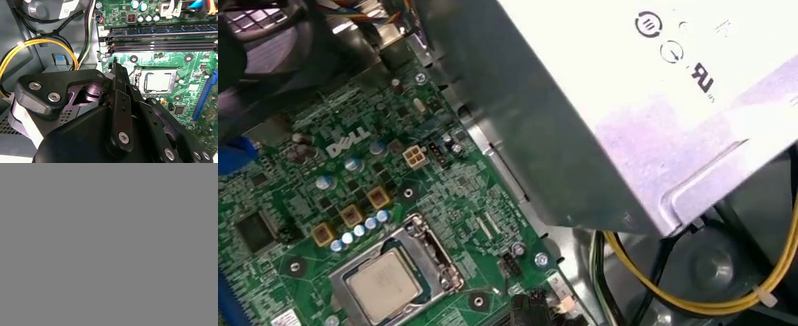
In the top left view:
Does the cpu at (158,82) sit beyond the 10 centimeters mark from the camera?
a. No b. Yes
b
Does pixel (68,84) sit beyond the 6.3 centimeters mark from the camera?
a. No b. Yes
b
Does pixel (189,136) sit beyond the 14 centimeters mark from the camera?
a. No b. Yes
a
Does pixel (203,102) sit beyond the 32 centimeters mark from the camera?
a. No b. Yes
a
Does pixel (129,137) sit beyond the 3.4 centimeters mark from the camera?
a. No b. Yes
b
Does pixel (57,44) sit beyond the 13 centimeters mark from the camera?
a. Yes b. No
a
